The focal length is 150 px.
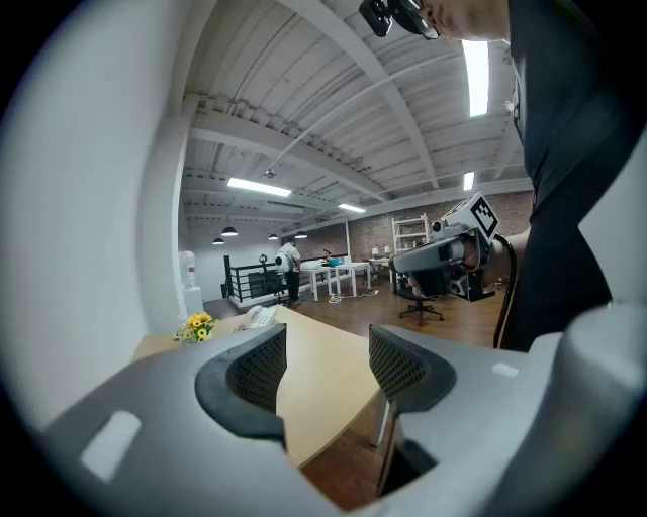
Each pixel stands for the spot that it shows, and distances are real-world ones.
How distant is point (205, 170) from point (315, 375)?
375.4 centimetres

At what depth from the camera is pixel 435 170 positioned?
300.1 cm

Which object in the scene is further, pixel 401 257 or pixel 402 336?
pixel 401 257

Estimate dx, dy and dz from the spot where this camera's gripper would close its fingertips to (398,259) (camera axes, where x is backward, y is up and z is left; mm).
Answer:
(-78, 50, -87)

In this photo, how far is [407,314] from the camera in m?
2.360

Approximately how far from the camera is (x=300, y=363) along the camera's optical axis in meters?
0.510

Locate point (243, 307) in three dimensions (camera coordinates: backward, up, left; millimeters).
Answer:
(-3389, -1263, 2046)

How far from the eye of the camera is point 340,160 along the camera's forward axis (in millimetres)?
2853

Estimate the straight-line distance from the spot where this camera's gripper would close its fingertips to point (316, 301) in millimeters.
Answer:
3640

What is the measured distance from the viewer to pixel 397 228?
15.806ft

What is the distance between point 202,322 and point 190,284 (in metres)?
1.502

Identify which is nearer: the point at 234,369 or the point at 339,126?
the point at 234,369

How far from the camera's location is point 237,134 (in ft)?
4.607

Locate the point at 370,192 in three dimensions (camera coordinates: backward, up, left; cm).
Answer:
(-393.1, 176.5, -121.4)

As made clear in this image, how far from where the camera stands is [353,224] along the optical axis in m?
5.647

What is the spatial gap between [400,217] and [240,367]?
556.1cm

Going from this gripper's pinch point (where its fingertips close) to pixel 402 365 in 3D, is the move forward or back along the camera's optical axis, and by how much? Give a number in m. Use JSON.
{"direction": "back", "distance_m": 0.034}

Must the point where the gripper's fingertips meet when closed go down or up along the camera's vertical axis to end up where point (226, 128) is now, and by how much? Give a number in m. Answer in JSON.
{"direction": "up", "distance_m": 1.573}

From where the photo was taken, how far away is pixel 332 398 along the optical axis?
34.2 centimetres

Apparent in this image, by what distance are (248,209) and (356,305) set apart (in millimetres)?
4885

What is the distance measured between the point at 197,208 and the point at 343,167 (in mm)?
4613

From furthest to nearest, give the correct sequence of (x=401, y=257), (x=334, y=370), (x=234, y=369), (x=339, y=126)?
1. (x=339, y=126)
2. (x=334, y=370)
3. (x=401, y=257)
4. (x=234, y=369)

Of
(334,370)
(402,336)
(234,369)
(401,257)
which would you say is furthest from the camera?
(334,370)

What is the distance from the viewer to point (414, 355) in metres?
0.068

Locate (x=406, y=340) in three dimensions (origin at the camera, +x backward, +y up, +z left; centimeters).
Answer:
(-8.0, -5.1, -4.9)

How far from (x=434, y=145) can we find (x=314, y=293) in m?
4.061

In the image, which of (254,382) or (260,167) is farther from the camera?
(260,167)
